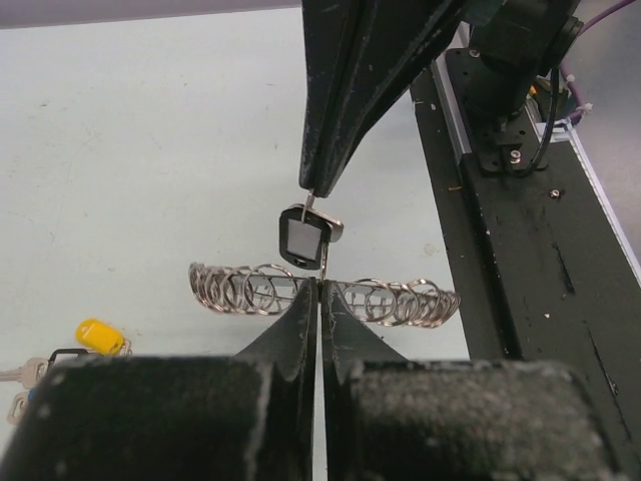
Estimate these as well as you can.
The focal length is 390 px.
### Find the distance between the yellow key and the camera. (in mm) No need to be exact. Just the number.
336

### I'm about to grab the yellow key. How wide is it (mm)? No need to be exact. Just the number.
21

### i need the depth for the black-rimmed key tag at 301,239
(in mm) No need to be exact. Just the number.
164

### Give the 3D distance separating the yellow key at 98,336 and the black-rimmed key tag at 301,239. (in mm) No need to be exact. Just the number.
266

